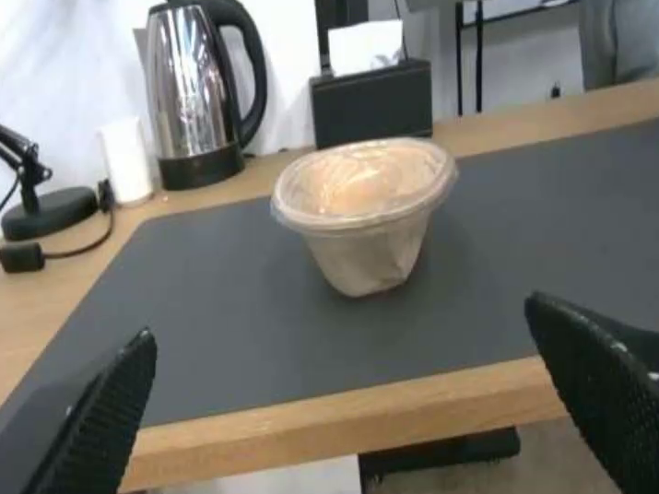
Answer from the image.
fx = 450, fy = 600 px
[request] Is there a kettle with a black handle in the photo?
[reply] Yes, there is.
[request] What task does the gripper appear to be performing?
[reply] Approaching a covered container, perhaps to grasp it
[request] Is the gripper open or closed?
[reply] The gripper is open, with its two fingers spread apart.
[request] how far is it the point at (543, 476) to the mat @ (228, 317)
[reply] 121.8 cm
